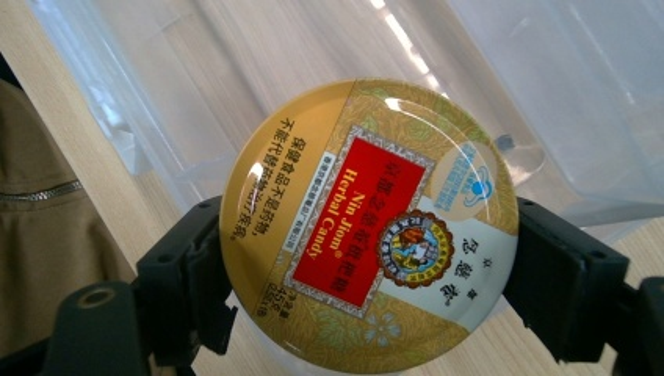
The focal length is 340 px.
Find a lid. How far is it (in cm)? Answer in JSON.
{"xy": [370, 212], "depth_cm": 7.4}
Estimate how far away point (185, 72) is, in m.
0.225
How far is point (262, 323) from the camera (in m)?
0.076
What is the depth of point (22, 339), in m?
0.212
